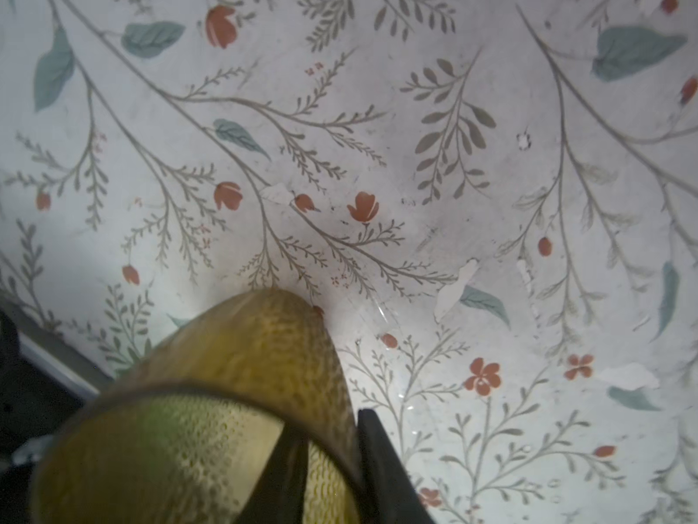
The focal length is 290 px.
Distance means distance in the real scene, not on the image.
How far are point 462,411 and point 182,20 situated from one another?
200 millimetres

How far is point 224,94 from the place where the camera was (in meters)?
0.11

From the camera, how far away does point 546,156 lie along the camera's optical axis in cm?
12.1

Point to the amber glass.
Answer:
[231,363]

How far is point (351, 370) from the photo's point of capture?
144 mm

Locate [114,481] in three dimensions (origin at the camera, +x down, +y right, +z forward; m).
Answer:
(0.085, -0.097, 0.116)

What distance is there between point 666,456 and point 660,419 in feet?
0.08

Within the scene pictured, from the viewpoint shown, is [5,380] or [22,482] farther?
[5,380]

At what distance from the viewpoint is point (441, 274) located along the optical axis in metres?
0.13

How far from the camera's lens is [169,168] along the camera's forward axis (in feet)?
0.38

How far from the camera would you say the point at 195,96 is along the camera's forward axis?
109mm

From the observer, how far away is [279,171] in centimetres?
11.8

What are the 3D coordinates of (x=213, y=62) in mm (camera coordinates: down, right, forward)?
(-70, -51, 107)

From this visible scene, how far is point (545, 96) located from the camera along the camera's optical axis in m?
0.12

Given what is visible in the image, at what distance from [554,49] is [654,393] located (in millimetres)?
160

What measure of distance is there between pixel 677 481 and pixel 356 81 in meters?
0.26

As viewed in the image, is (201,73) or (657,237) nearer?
(201,73)

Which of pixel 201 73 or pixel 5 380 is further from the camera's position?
pixel 5 380
